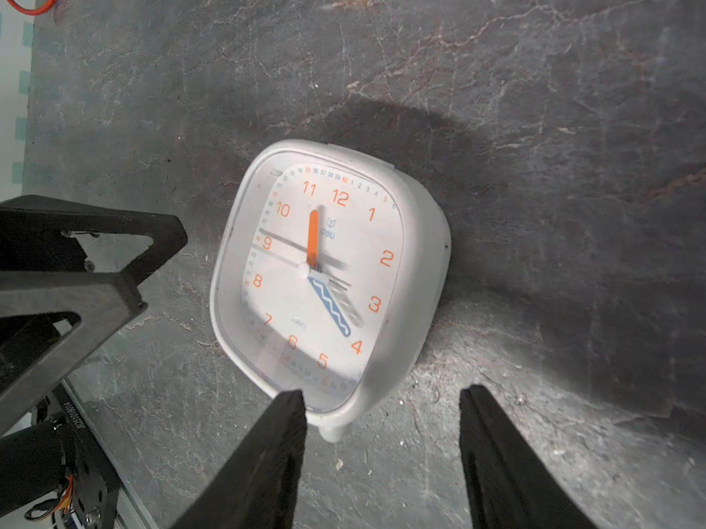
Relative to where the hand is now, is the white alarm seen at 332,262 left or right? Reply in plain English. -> To center on the white alarm seen at 332,262, the arm must translate left.
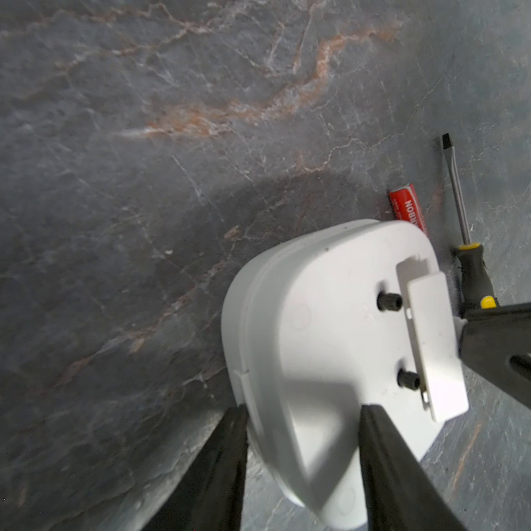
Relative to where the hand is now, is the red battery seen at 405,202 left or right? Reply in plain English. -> To center on the red battery seen at 405,202, the arm must translate right.
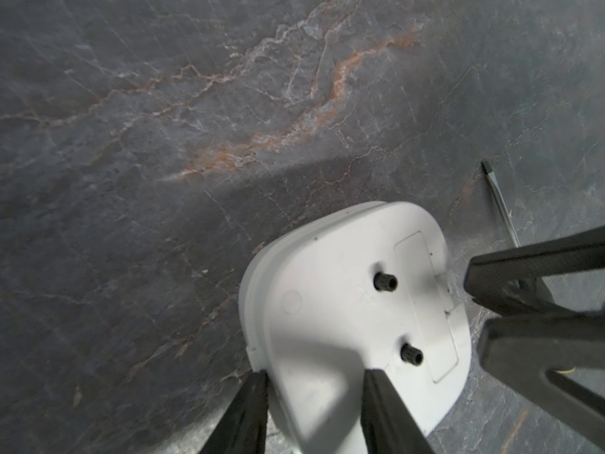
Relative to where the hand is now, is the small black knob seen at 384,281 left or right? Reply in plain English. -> To center on the small black knob seen at 384,281, the arm must translate right.
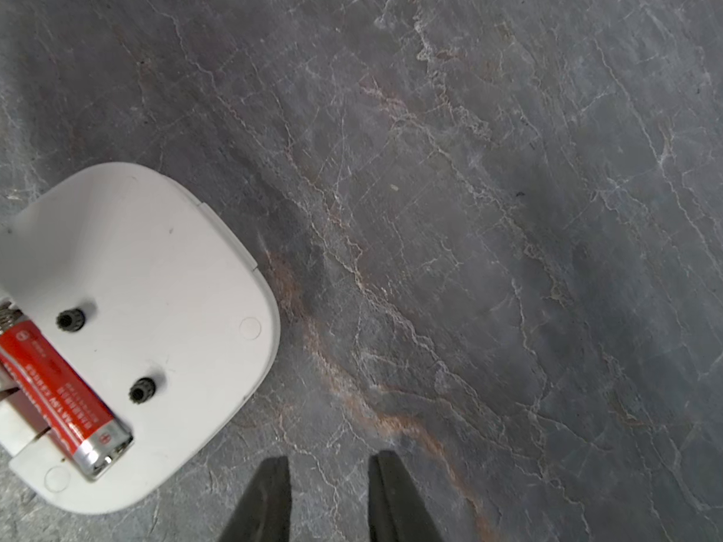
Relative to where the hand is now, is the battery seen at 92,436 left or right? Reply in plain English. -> To center on the battery seen at 92,436, the arm must translate left.
